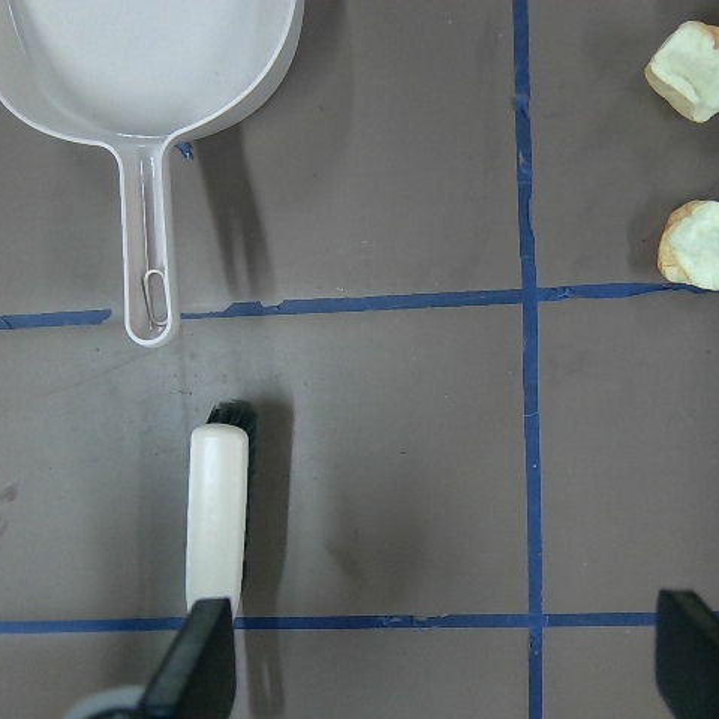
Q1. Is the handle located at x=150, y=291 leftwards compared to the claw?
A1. Yes

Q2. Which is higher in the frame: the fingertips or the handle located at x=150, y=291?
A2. The handle located at x=150, y=291 is higher in the frame.

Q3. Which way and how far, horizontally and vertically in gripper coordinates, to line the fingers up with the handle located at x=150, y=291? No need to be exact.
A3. The gripper should go 16 cm left and 7 cm up.

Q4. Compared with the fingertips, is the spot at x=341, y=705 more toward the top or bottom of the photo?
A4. The spot at x=341, y=705 is closer to the bottom edge than the fingertips.

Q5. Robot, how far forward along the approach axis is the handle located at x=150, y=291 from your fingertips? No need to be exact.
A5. Looks like 28 cm.

